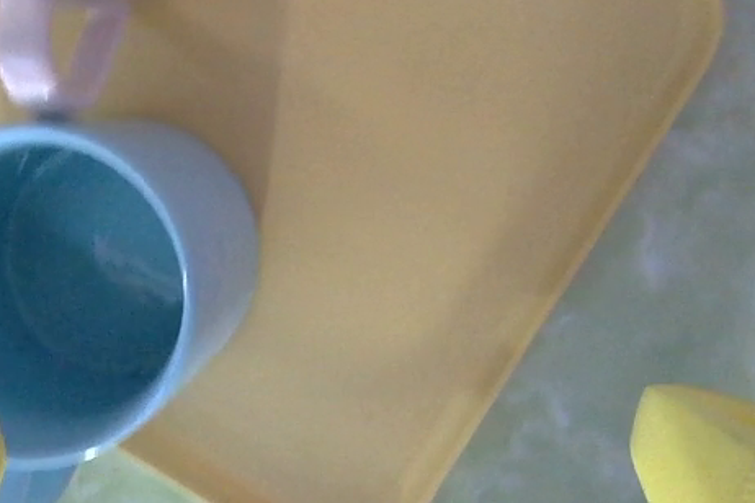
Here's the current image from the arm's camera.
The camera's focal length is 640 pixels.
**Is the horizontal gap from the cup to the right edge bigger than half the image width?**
Yes

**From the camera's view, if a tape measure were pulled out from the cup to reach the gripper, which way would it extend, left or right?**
Right

